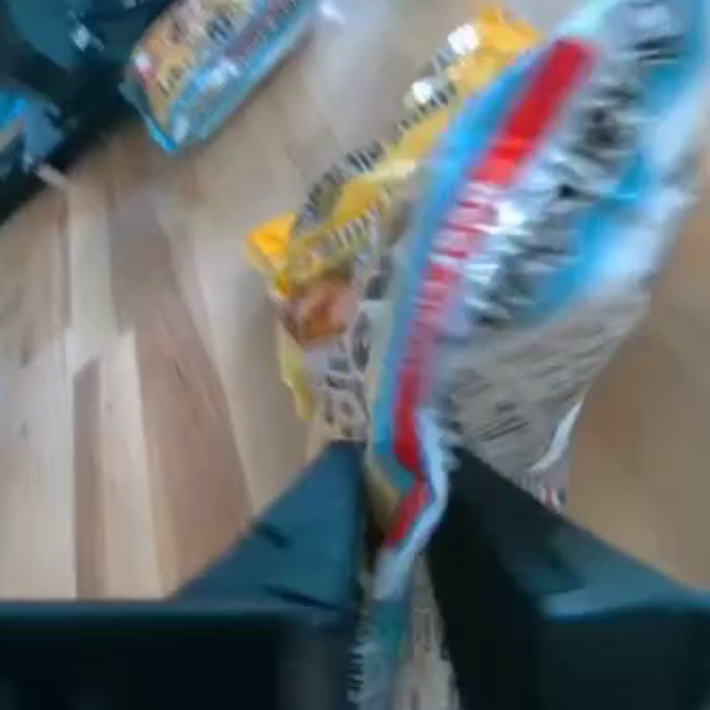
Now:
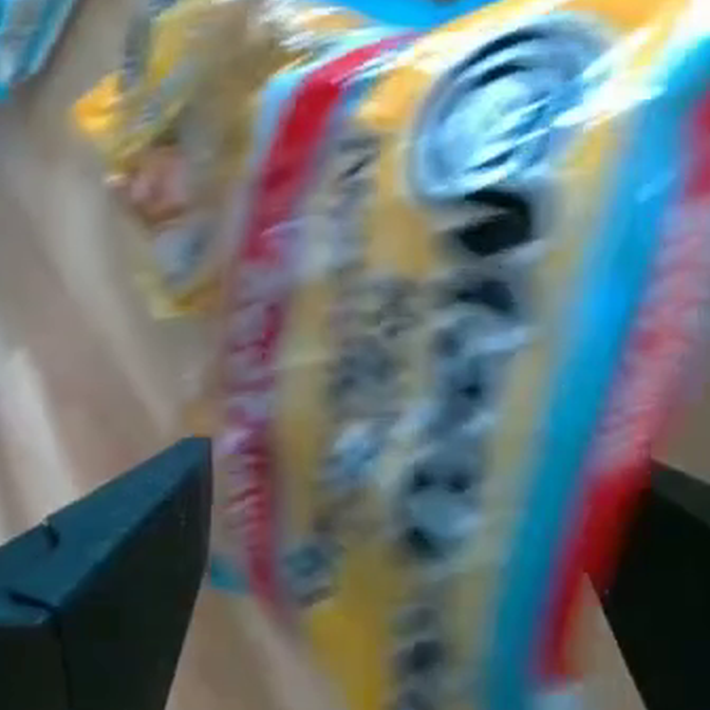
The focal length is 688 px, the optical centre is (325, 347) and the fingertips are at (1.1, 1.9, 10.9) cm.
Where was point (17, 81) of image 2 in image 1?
[187, 141]
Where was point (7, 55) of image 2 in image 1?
[184, 122]
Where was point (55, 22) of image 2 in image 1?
[225, 108]
